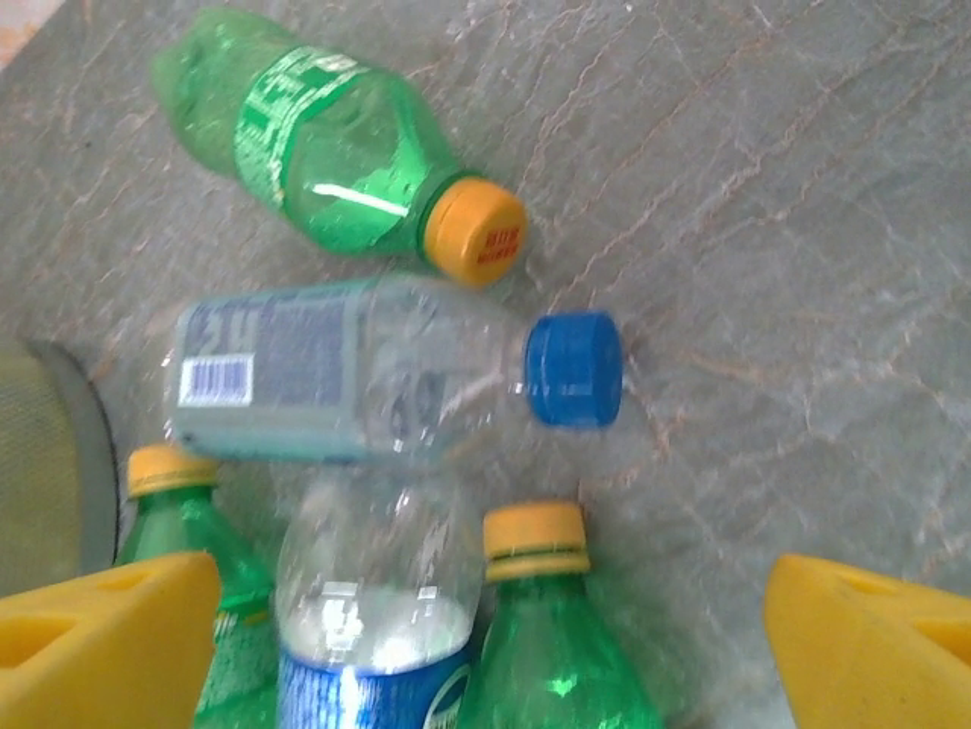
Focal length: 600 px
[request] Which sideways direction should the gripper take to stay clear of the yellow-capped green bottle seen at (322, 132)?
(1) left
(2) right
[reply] (2)
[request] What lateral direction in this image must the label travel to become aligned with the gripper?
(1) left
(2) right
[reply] (2)
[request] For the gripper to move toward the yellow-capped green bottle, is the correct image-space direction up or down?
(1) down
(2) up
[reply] (2)
